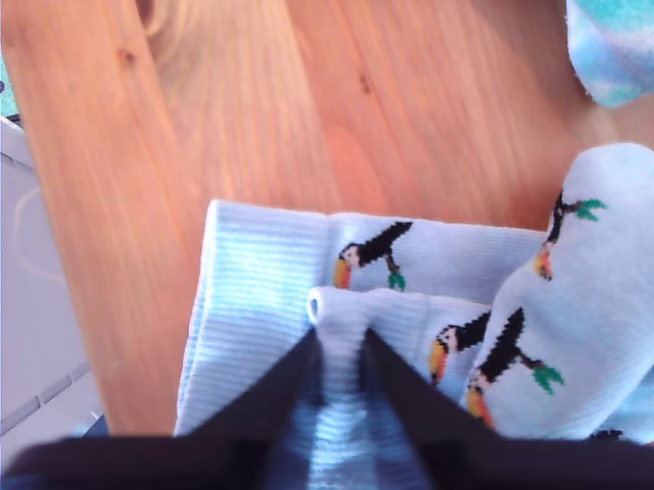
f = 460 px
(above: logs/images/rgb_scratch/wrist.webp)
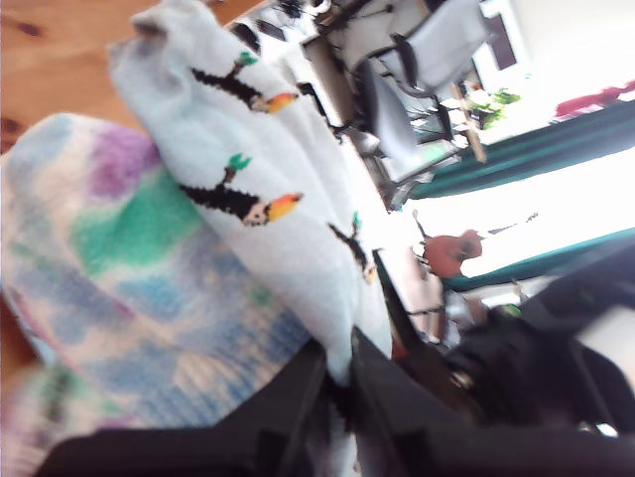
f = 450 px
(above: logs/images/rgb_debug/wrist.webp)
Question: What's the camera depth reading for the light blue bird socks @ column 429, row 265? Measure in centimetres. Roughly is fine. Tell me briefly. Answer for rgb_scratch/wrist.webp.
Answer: Maybe 13 centimetres.

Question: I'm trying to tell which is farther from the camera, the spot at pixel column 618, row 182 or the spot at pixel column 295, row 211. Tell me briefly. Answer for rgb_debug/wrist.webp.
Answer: the spot at pixel column 618, row 182

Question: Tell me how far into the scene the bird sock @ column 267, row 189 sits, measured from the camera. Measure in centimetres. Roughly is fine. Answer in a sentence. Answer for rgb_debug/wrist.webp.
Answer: It's about 12 centimetres away.

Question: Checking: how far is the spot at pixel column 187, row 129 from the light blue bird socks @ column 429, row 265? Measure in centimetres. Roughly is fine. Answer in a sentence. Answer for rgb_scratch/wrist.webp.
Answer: They're about 8 centimetres apart.

